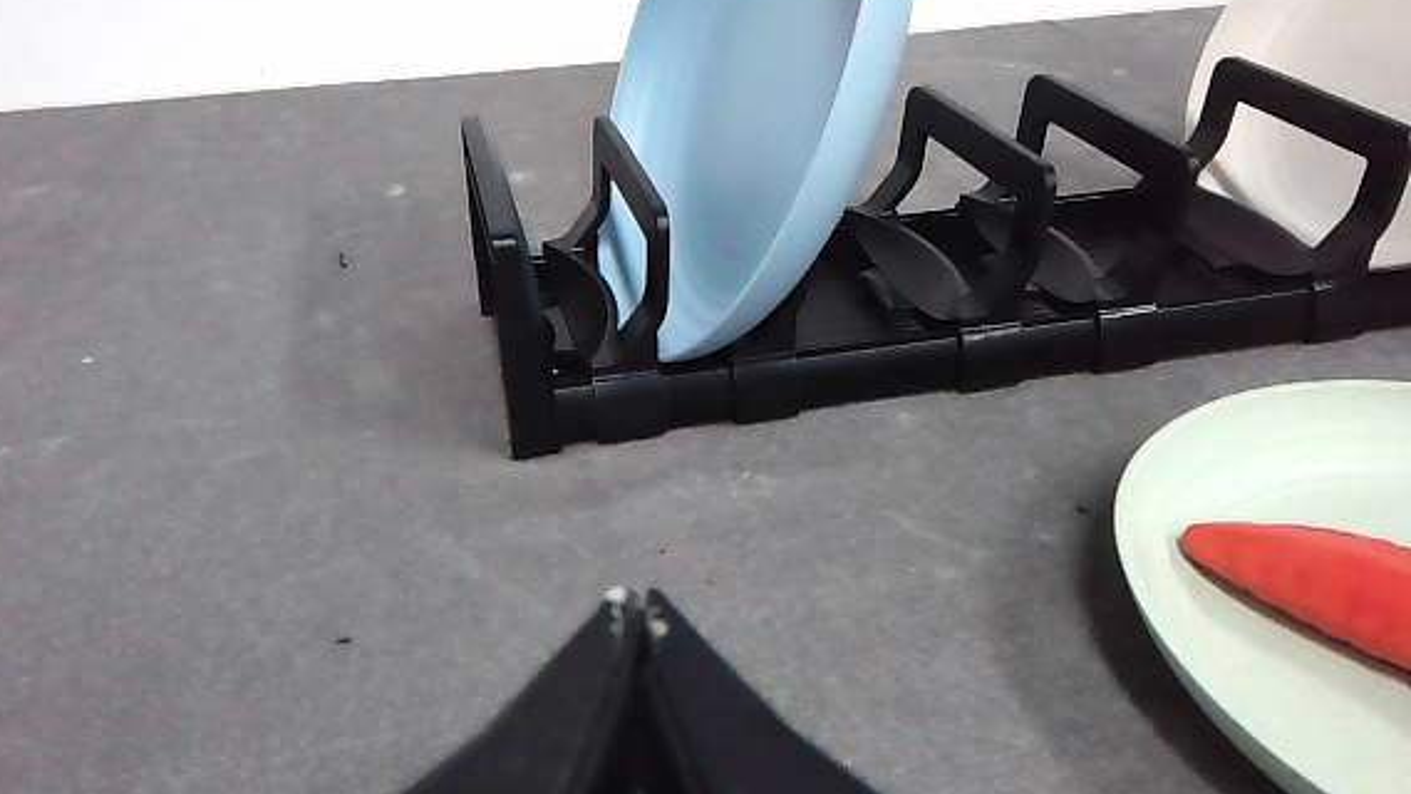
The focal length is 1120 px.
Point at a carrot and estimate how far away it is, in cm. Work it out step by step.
Pixel: (1342, 584)
Opposite edges: (1291, 613), (1322, 529)
Size in pixels = sqrt((1322 - 1291)^2 + (613 - 529)^2) = 90 px
Physical size ≈ 2.3 cm
Depth = focal length * physical size / size in pixels = 1120 * 2.3 / 90 = 28.6 cm
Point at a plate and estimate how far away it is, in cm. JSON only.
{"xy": [1303, 450], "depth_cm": 33.9}
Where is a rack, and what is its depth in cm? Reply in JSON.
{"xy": [1010, 286], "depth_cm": 39.4}
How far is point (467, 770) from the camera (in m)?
0.09
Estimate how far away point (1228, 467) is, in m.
0.33
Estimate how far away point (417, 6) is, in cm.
71.0
